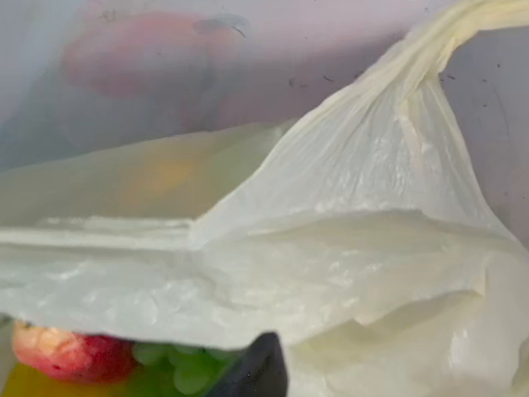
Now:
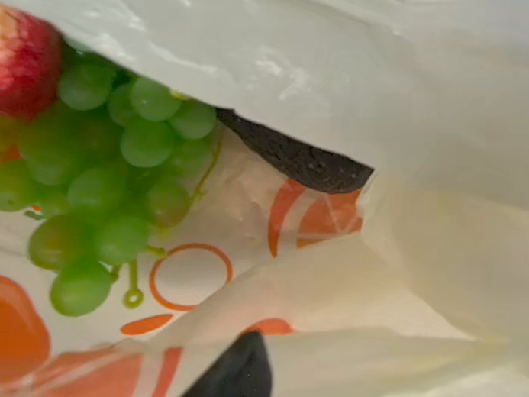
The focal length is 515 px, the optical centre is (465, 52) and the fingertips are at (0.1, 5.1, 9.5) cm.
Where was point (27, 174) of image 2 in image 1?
out of view
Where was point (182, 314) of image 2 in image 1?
out of view
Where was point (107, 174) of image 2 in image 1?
out of view
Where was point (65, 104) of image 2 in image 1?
[140, 363]
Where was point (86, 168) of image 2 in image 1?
out of view
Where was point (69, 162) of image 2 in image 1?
out of view
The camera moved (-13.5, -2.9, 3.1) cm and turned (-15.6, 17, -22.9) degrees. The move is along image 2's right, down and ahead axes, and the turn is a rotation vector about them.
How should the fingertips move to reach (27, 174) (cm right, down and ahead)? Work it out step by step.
Match in image 1: out of view, so can't triangulate
Depth: about 20.6 cm
Right of the camera: about -17.6 cm
Down from the camera: about 4.6 cm
From the fingertips = (right, down, depth) - fingertips = (-17.6, 4.6, 20.6) - (0.1, 5.1, 9.5) = (-17.7, -0.5, 11.1) cm
Between the fingers? no
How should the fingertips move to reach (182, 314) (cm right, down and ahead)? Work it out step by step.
Match in image 1: out of view, so can't triangulate
Depth: about 23.8 cm
Right of the camera: about -13.2 cm
Down from the camera: about 11.3 cm
From the fingertips = (right, down, depth) - fingertips = (-13.2, 11.3, 23.8) - (0.1, 5.1, 9.5) = (-13.3, 6.2, 14.3) cm
Between the fingers? no
